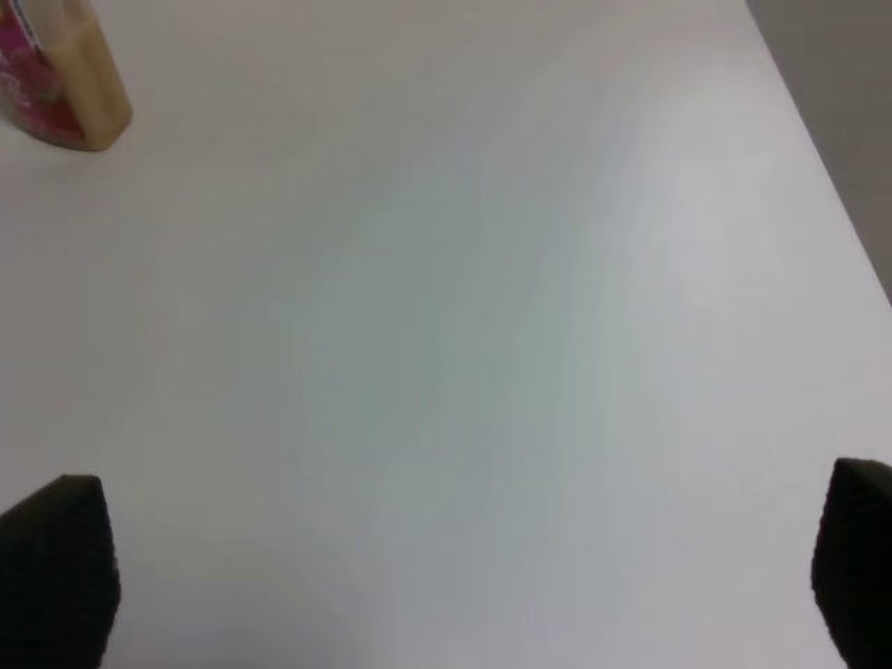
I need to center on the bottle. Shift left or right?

left

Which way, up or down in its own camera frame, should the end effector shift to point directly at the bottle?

up

